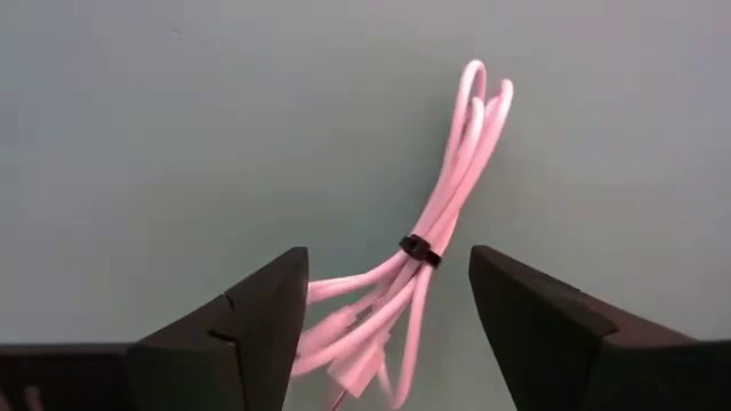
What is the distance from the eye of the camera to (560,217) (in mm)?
131

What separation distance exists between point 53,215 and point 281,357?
10.8 centimetres

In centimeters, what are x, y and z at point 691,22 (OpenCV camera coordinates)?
(11.7, -6.4, 13.2)

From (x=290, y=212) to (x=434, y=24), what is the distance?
8.3cm

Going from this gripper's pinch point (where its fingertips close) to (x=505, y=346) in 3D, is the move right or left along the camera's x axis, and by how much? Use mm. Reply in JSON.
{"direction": "right", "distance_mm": 23}

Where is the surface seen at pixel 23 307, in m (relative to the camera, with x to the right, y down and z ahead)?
(-0.120, 0.037, 0.130)

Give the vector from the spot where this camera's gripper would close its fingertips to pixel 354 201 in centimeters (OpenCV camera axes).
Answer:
(-1.4, -1.9, 2.2)

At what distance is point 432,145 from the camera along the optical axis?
131 mm

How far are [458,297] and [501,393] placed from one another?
0.038 m

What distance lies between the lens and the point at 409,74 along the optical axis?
5.15 inches

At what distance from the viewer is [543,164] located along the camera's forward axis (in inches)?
5.17

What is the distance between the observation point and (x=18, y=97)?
13.0cm

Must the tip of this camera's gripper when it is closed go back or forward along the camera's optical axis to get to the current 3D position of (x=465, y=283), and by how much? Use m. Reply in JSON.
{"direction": "forward", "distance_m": 0.022}

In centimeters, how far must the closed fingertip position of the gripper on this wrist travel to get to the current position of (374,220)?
2.6

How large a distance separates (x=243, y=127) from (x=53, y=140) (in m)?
0.068

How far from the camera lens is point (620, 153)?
0.432ft

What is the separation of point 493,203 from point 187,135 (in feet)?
0.361

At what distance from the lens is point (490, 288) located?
0.094 meters

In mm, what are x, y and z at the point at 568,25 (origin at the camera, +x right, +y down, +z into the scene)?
(73, -63, 131)

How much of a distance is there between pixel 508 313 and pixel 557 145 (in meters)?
0.074

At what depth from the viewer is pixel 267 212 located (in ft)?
0.428

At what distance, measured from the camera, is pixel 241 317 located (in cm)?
6.5
